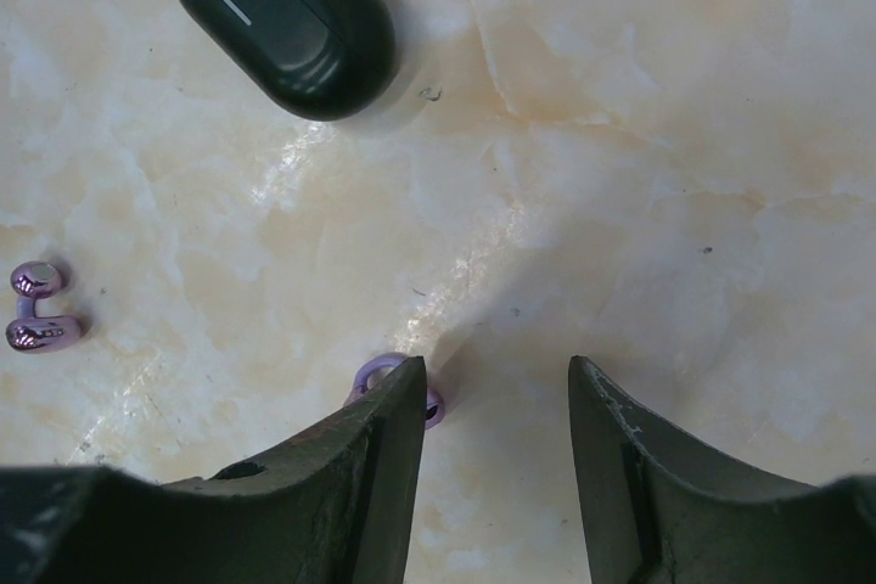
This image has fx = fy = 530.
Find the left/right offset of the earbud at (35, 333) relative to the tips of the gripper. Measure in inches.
Probably 5.8 inches to the left.
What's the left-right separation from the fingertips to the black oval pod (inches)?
Roughly 1.8 inches to the left.
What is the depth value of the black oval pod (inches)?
Looks like 5.1 inches.
